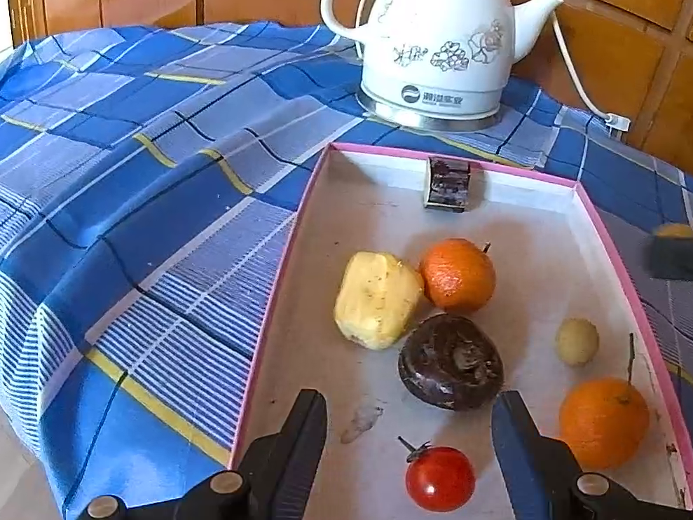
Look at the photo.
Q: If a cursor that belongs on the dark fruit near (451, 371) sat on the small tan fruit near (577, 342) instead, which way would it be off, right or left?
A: right
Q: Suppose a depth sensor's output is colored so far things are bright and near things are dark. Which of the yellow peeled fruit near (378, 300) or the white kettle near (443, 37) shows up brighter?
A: the white kettle
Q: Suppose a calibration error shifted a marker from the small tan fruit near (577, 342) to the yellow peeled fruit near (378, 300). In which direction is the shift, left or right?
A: left
